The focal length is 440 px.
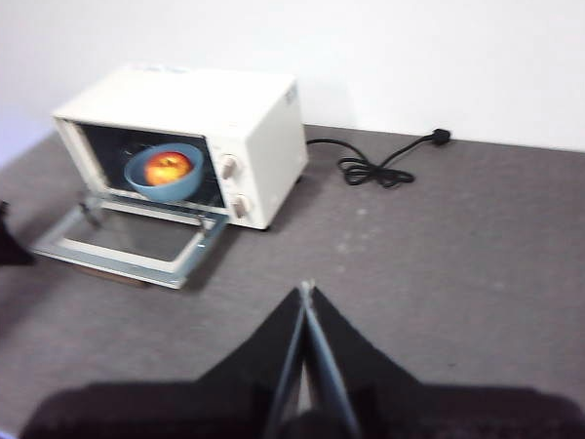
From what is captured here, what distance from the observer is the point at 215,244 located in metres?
0.745

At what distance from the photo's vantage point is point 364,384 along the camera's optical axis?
77 mm

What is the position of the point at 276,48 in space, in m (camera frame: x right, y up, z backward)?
(-0.033, 0.356, -0.911)

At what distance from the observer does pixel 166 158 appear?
2.283ft

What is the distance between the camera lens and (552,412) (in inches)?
2.11

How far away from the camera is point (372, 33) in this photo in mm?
817

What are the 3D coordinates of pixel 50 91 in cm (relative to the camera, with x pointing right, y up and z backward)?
(-67.1, 35.6, -124.2)

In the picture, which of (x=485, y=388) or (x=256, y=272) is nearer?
(x=485, y=388)

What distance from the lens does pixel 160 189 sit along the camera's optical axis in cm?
68.1

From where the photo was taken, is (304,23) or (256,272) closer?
(256,272)

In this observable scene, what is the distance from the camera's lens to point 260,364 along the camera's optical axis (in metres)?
0.085

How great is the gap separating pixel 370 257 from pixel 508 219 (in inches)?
9.49

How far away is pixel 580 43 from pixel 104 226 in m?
0.870

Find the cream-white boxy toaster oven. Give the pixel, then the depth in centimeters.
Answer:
(252,127), 62.5 centimeters

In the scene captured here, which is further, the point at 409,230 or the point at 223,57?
the point at 223,57

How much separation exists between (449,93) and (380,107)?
142 mm

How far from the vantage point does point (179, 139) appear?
690 millimetres

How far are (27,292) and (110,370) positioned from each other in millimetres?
229
